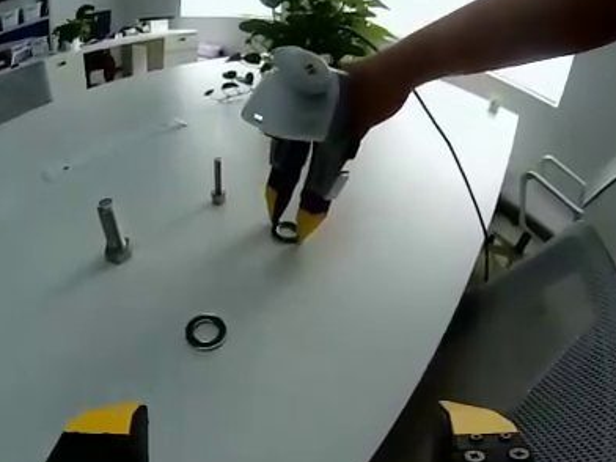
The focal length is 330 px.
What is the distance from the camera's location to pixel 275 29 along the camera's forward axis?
0.734m

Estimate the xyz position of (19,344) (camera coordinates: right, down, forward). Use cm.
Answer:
(-26.2, 9.7, 20.4)

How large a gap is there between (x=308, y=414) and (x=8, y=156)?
2.489 feet

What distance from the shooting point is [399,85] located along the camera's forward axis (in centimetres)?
27.5

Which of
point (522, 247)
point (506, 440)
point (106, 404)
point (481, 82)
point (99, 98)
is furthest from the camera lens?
point (481, 82)

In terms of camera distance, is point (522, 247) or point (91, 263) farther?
point (522, 247)

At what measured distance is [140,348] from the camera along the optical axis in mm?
235

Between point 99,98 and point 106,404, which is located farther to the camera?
point 99,98

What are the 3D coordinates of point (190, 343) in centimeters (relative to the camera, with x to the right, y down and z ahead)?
(-9.5, 9.0, 24.7)

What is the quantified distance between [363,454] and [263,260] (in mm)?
211

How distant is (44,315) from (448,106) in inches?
52.14

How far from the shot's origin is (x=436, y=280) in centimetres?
35.1

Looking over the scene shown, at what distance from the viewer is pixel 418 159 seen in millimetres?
620

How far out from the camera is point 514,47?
23.1cm

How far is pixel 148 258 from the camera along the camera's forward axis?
317mm

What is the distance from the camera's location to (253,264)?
0.331 meters

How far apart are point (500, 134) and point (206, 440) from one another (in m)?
1.190

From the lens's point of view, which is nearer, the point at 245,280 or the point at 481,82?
the point at 245,280

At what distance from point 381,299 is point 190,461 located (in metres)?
0.225

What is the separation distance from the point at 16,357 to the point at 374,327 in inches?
13.15

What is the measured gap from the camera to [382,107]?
0.282 m

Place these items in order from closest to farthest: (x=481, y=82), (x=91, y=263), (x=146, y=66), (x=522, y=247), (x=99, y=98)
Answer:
(x=91, y=263), (x=99, y=98), (x=522, y=247), (x=481, y=82), (x=146, y=66)

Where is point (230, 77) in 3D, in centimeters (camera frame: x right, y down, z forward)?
(-18.8, -39.3, 76.6)
